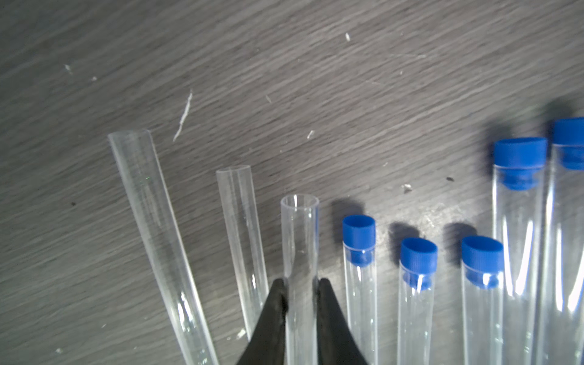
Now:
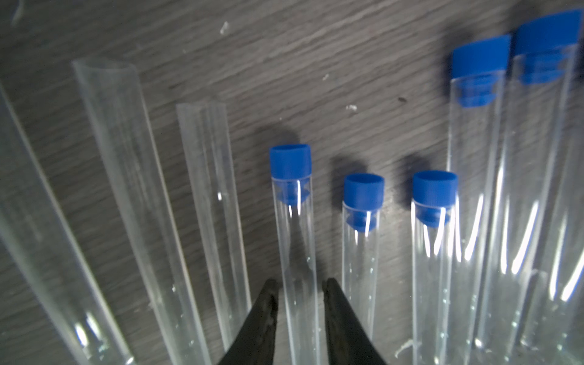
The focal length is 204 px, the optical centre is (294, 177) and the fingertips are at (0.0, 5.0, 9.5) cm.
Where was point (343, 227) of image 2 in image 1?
[399, 281]
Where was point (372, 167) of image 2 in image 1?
[424, 232]
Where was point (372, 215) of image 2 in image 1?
[426, 277]
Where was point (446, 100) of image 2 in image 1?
[490, 178]
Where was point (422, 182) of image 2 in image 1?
[470, 251]
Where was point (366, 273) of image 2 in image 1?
[421, 322]
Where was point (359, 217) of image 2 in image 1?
[415, 278]
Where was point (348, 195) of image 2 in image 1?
[405, 258]
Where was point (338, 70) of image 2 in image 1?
[396, 159]
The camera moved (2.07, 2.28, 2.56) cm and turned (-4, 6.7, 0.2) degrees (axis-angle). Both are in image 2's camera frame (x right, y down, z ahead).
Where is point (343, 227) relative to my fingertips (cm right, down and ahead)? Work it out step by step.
In image 1: (399, 281)
Lens distortion: small, but non-square pixels can throw off triangulation
Depth by eye ≈ 9.3 cm
Right of the camera ≈ 2.2 cm
Down from the camera ≈ 2.1 cm
Offset = (right, down, depth) − fingertips = (2.2, 2.1, 9.3) − (0.0, 5.0, 9.5) = (2.2, -2.9, -0.2) cm
Would the fingertips close on that exact spot? no
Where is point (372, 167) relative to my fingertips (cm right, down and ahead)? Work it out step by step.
In image 1: (424, 232)
Lens distortion: small, but non-square pixels can throw off triangulation
Depth by eye ≈ 8.8 cm
Right of the camera = (x − centre x) × depth / focal length = (372 − 294) × 8.8 / 204 = 3.4 cm
Down from the camera = (y − centre y) × depth / focal length = (167 − 177) × 8.8 / 204 = -0.4 cm
Offset = (right, down, depth) − fingertips = (3.4, -0.4, 8.8) − (0.0, 5.0, 9.5) = (3.4, -5.4, -0.7) cm
Would the fingertips close on that exact spot? no
